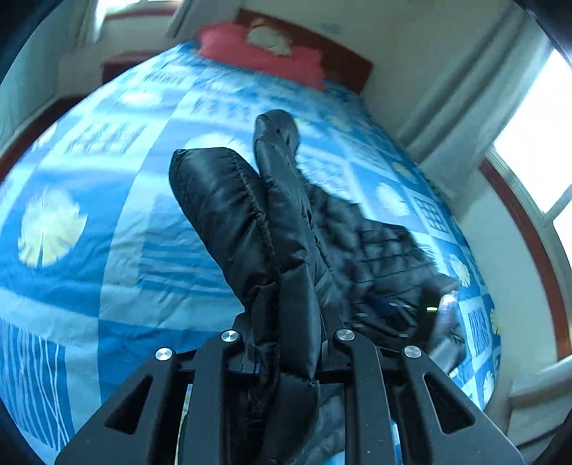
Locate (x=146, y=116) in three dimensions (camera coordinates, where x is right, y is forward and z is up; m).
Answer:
(-0.328, 0.366, 0.282)

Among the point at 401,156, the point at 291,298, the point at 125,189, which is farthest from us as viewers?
the point at 401,156

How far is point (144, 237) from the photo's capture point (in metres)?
0.229

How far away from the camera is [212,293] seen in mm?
238

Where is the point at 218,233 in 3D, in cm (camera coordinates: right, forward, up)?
(-3.9, 11.8, 0.3)

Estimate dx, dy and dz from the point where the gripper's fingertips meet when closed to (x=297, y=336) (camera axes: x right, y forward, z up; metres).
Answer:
(0.004, -0.050, -0.003)

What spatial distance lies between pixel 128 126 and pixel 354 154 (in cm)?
64.3

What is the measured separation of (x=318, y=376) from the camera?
7.0 centimetres

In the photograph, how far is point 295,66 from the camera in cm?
100.6

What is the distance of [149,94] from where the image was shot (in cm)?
42.8

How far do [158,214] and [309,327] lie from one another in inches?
10.33

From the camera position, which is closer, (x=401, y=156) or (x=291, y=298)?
(x=291, y=298)

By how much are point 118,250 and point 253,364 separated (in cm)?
23.3

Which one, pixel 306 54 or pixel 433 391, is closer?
pixel 433 391

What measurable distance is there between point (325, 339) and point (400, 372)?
1.33 inches

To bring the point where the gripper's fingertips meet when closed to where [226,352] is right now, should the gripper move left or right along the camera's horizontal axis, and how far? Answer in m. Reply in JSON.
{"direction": "left", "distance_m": 0.022}

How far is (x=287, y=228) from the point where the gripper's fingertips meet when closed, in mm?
45

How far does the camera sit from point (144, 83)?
45.7 centimetres

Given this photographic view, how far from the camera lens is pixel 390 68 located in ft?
3.704

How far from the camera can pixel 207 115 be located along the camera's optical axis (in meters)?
0.456

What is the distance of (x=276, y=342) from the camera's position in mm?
87

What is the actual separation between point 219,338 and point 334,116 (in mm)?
996

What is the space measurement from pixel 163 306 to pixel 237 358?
0.176 metres

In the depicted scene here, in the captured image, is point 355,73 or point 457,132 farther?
point 355,73

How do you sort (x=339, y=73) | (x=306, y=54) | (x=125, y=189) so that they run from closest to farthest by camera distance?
(x=125, y=189) → (x=306, y=54) → (x=339, y=73)

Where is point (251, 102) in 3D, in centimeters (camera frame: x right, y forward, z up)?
(-11.9, 60.2, 44.2)

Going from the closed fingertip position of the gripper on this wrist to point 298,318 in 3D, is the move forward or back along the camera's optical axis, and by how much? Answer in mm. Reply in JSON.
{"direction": "back", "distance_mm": 46}
